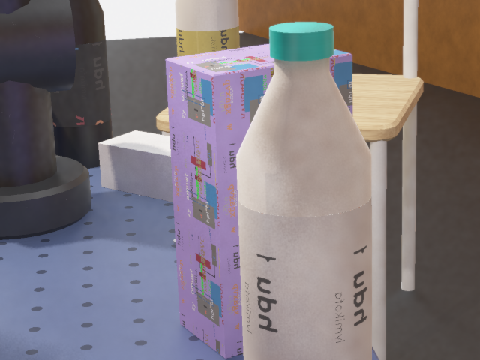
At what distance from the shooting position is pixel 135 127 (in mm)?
3820

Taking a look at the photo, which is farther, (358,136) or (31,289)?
(31,289)

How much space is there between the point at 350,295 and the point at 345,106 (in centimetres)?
9.0

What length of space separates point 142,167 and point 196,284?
291 mm

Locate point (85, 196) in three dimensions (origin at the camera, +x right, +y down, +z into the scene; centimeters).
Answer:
(-12.3, 1.3, 90.3)

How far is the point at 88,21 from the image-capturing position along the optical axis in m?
1.01

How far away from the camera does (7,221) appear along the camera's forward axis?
85.8 cm

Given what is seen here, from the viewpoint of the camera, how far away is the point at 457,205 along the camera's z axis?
292.4 centimetres

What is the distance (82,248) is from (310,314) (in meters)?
0.34

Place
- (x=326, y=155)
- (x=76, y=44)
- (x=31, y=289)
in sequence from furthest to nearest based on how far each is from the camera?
1. (x=76, y=44)
2. (x=31, y=289)
3. (x=326, y=155)

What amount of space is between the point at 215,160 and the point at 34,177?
29.9cm

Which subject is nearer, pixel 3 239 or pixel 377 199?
pixel 3 239

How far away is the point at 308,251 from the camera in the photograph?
0.53m

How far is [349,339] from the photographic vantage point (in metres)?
0.55

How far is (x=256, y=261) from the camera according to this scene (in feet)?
1.77

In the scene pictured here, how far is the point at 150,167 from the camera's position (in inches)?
37.15

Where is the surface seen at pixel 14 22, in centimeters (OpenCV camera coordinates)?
(-16.6, -11.6, 83.6)

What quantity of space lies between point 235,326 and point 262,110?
0.17 m

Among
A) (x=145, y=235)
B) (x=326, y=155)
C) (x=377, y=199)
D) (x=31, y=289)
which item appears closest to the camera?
(x=326, y=155)

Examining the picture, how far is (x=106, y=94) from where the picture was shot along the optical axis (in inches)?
40.93

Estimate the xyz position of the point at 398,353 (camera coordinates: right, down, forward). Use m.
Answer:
(0.297, 0.325, 2.124)

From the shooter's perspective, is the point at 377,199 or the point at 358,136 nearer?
the point at 358,136

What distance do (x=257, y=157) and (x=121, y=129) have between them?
3300 mm
